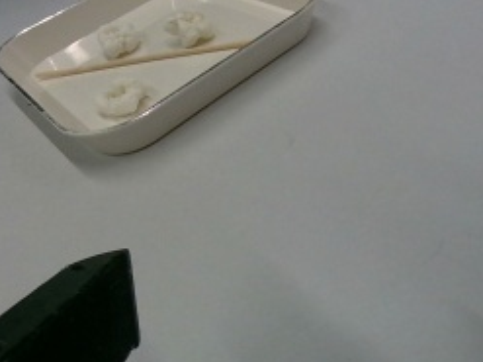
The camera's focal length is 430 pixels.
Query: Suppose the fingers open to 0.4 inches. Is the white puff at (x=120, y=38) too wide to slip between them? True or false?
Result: True.
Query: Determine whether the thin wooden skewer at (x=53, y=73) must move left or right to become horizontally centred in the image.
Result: Right.
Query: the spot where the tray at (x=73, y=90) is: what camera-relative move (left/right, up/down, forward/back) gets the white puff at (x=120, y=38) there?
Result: Left: 0.9 inches, down: 1.3 inches, back: 0.2 inches.
